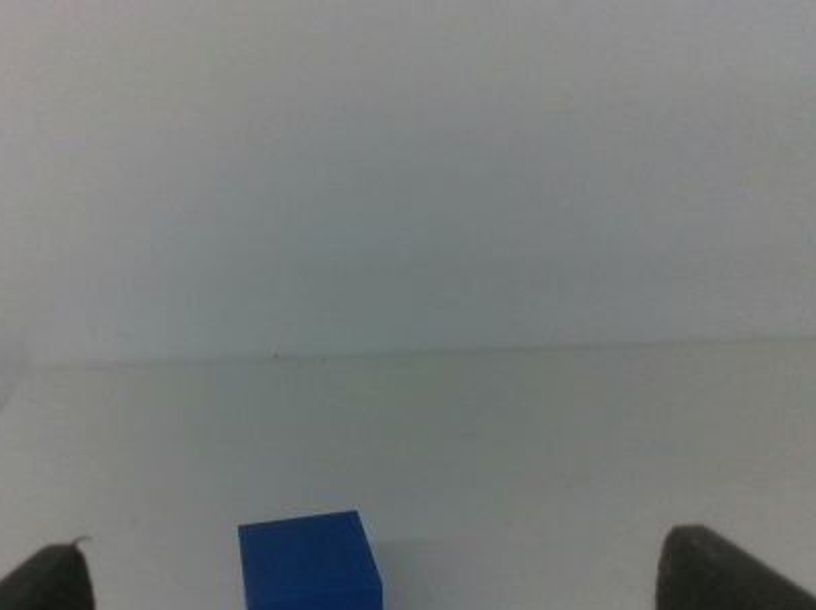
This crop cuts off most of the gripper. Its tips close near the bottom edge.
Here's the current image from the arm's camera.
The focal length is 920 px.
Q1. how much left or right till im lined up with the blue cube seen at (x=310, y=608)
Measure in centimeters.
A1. left: 1.6

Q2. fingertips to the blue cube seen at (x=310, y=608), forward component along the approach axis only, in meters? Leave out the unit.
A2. 0.175

